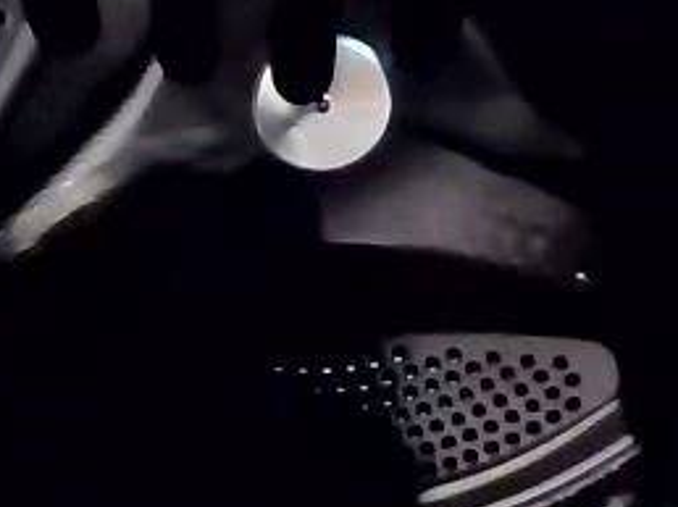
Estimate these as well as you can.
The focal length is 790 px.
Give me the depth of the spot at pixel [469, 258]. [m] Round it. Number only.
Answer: 0.45
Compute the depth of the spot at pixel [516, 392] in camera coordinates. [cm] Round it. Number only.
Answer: 48
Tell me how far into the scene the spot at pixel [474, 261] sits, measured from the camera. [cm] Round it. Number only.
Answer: 45
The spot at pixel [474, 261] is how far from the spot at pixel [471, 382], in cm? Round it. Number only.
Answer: 8
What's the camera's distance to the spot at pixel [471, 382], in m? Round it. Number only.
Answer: 0.48
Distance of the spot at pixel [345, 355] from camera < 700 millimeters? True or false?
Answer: true
